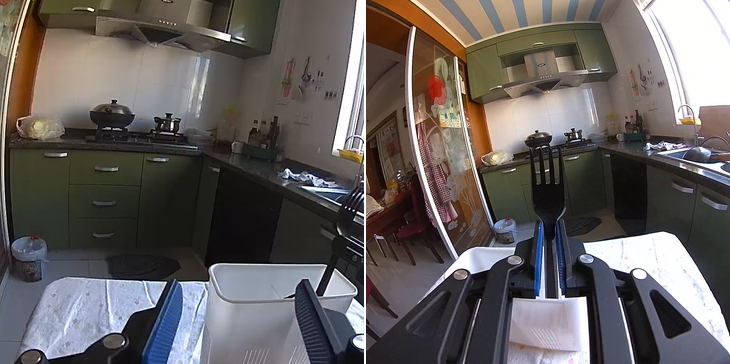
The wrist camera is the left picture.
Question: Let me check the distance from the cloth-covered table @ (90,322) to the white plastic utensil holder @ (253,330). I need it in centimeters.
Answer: approx 26.0 centimeters

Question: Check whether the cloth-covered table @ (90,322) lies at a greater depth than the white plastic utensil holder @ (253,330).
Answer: yes

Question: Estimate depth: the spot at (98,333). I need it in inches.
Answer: I'd estimate 13.7 inches.

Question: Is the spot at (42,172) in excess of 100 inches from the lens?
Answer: no

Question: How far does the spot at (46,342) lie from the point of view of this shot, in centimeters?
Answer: Around 31.3 centimeters.

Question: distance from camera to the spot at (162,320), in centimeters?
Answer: Approximately 9.1 centimeters.

